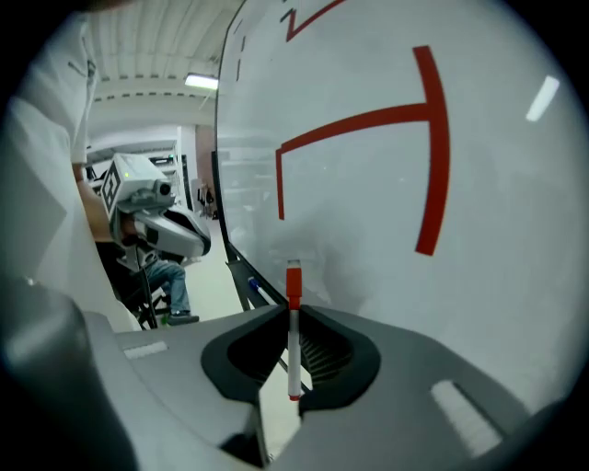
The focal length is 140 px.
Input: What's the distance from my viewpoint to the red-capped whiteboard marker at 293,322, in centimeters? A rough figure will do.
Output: About 10 cm
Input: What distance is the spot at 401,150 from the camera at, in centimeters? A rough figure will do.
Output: About 6 cm
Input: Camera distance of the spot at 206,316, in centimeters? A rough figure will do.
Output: About 97 cm
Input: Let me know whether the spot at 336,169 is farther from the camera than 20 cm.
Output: No
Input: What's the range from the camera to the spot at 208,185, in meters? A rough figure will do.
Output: About 4.27 m
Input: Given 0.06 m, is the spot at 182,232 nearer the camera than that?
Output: No
